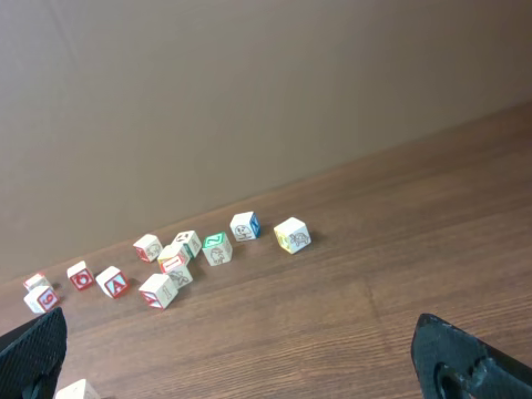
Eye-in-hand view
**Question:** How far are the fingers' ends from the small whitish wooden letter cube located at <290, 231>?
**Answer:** 35.6 centimeters.

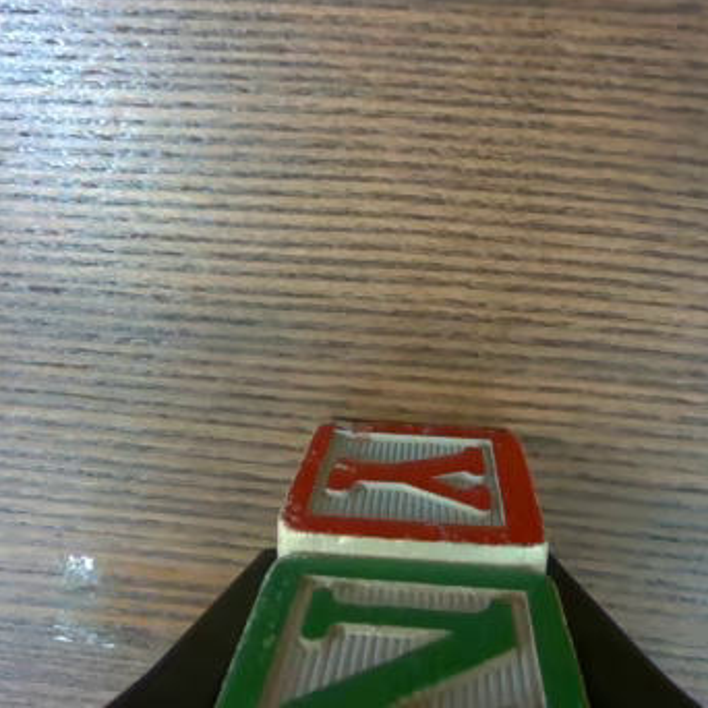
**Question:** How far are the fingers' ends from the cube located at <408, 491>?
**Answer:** 2.1 centimeters.

